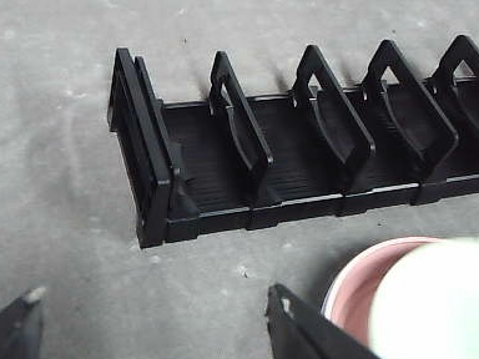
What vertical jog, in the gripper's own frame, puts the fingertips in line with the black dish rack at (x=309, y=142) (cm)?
6.8 centimeters down

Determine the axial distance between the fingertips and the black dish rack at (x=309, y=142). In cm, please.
32.9 centimeters

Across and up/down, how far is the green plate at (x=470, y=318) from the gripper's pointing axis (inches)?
8.5 inches right; 6.4 inches down

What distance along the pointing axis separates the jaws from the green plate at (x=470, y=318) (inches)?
8.9 inches

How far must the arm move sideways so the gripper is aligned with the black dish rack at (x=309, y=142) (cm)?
12.2 centimeters right

